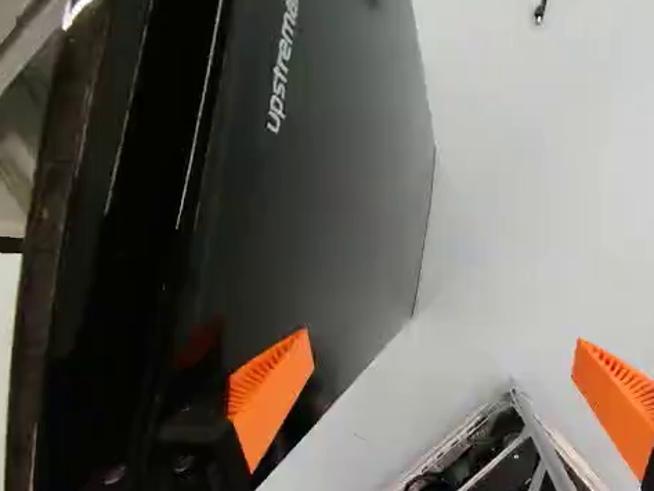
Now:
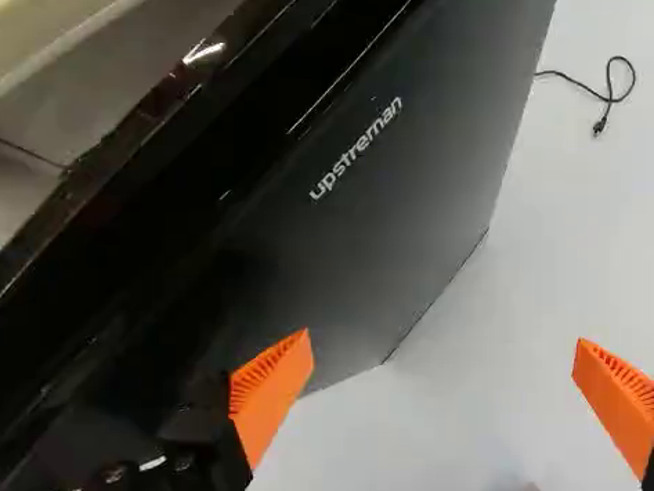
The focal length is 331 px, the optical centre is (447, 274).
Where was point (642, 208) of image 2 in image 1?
[592, 97]
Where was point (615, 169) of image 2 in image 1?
[561, 58]
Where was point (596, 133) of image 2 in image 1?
[538, 20]
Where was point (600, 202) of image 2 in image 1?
[549, 98]
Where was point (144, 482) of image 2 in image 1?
on the gripper
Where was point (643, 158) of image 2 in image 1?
[589, 40]
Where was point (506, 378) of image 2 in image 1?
[476, 292]
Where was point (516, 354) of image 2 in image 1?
[482, 268]
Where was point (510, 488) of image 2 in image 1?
[494, 387]
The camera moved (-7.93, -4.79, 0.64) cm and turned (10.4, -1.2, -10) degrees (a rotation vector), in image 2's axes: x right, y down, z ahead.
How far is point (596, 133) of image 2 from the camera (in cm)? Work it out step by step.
Same point in image 1: (538, 20)
Lens distortion: small
Corrected for the turn = (538, 20) rotated by (-10.4, 1.2, 10) degrees = (569, 120)
Shift in x = 569 − 596 = -27 px
Pixels from centre = 569 − 447 = 122 px
Depth = (focal length × move right − pixels from centre × move ahead) ÷ shift = (331 × (-7.93) − 122 × 0.64) ÷ (-27) = (-2624.83 − 78.08) ÷ (-27) = -2702.91 ÷ (-27) = 100.1 cm
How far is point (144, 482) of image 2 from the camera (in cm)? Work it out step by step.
Same point in image 1: it moves with the camera, so can't triangulate
Estimated depth ≈ 10.2 cm
